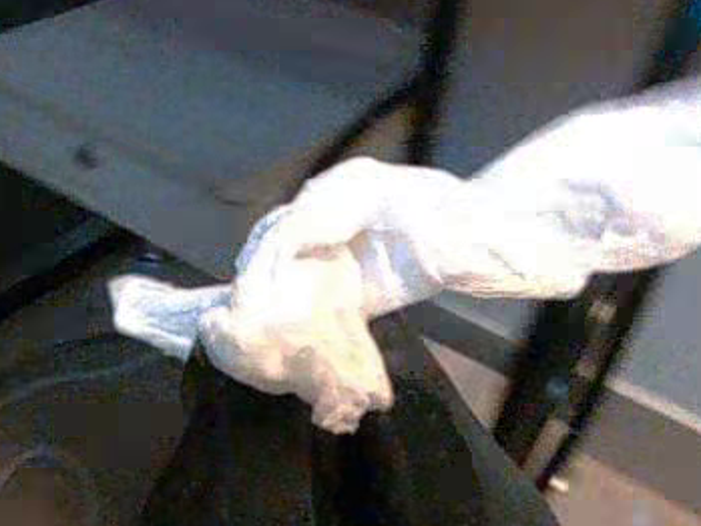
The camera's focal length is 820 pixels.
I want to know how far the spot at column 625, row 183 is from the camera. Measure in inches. 3.0 in
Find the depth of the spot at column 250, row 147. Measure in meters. 0.571 m
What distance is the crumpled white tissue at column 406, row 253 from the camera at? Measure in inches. 3.0 in
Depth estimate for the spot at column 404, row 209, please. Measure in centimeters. 7.6 cm
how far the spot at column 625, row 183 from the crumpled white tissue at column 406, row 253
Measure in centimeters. 2.1 cm
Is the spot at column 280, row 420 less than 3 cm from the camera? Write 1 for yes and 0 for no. 0
